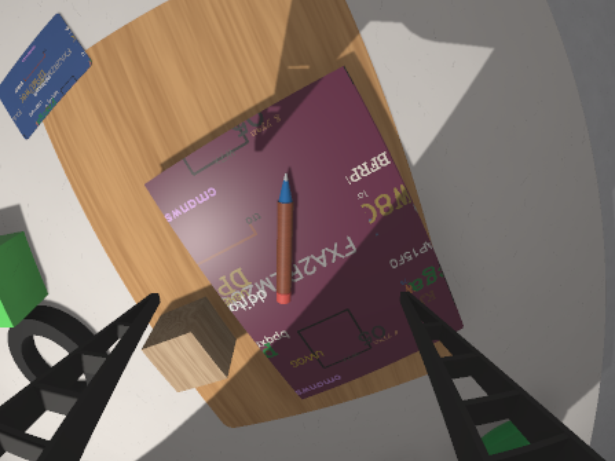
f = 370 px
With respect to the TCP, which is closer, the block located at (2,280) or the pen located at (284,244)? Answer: pen
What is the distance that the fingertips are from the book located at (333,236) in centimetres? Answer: 9.5
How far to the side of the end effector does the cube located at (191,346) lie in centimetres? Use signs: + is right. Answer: -6.2
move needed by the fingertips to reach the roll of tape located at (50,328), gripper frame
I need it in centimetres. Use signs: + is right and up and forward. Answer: (-20.3, -10.0, +8.6)
